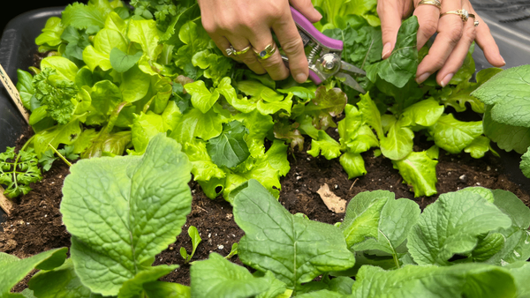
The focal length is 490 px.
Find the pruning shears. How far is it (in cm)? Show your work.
Position in the image: (324, 55)
Endpoints: (291, 6), (361, 93)
Apparent span = sqrt((361 - 291)**2 + (93 - 6)**2) = 112 px
Actual span ~ 11.1 cm
Depth = focal length * actual span / apparent span = 490 * 11.1 / 112 = 48.6 cm
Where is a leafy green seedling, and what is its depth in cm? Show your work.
Position in the image: (193, 243)
Endpoints: (185, 262), (196, 227)
Apparent span = sqrt((196 - 185)**2 + (262 - 227)**2) = 37 px
Actual span ~ 3.2 cm
Depth = focal length * actual span / apparent span = 490 * 3.2 / 37 = 42.4 cm
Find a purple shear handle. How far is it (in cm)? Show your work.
Position in the image: (315, 32)
Endpoints: (291, 12), (341, 50)
Apparent span = sqrt((341 - 291)**2 + (50 - 12)**2) = 63 px
Actual span ~ 6.1 cm
Depth = focal length * actual span / apparent span = 490 * 6.1 / 63 = 47.4 cm
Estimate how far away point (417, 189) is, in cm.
49.1
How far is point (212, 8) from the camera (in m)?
0.438
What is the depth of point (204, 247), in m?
0.443
